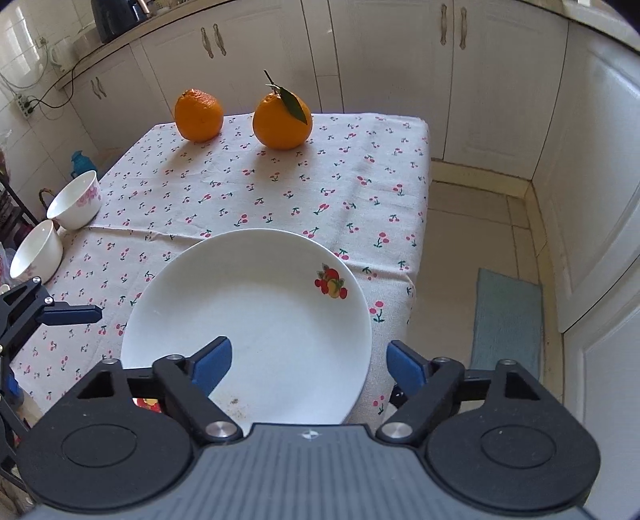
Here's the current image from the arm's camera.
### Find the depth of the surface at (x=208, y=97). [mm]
Estimated at 400 mm.

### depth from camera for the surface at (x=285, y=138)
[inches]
Close to 13.9 in.

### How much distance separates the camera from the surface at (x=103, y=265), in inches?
The camera is 12.4 in from the surface at (x=103, y=265).

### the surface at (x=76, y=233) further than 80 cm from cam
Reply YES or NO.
NO

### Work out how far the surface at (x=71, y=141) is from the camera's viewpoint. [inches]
50.4 in.

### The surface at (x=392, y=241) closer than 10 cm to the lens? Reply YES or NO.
NO

